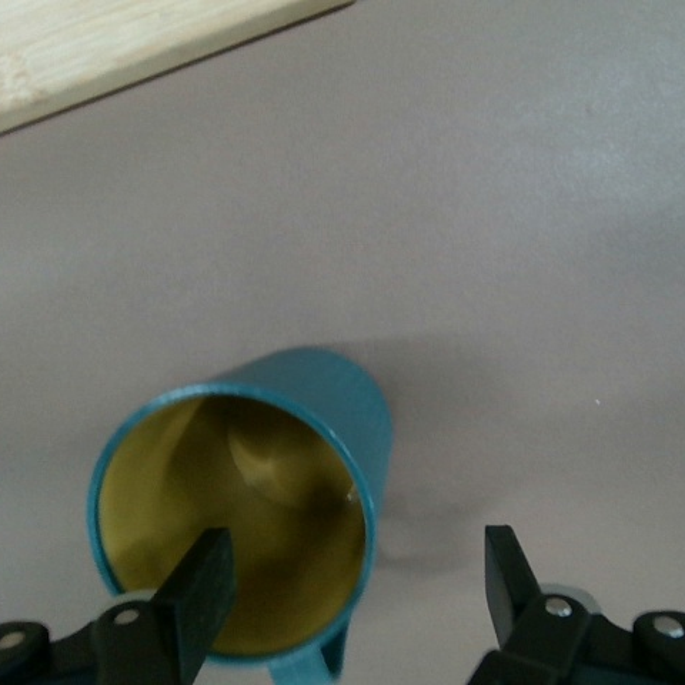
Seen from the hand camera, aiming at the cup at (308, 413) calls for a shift up.
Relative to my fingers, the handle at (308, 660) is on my left.
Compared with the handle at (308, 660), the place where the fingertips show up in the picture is higher.
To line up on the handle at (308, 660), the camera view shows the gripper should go down.
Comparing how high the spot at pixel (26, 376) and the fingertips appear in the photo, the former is higher.
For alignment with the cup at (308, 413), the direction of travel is left.
